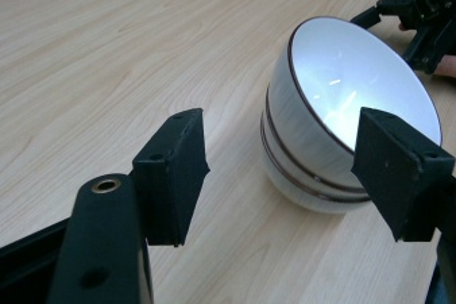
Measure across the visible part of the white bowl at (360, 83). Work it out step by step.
Actual size ~ 13.0 cm
Edge pixels: (266, 164), (401, 59)
Size in pixels = sqrt((401 - 266)**2 + (164 - 59)**2) = 171 px
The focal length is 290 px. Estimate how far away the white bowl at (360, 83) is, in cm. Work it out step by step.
Distance from the camera = focal length * actual size / size in pixels = 290 * 13.0 / 171 = 22.0 cm
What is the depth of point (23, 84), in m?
0.30
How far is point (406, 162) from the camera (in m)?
0.08
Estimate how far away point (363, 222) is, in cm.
25.9
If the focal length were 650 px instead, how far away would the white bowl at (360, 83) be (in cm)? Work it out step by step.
Distance from the camera = focal length * actual size / size in pixels = 650 * 13.0 / 171 = 49.4 cm
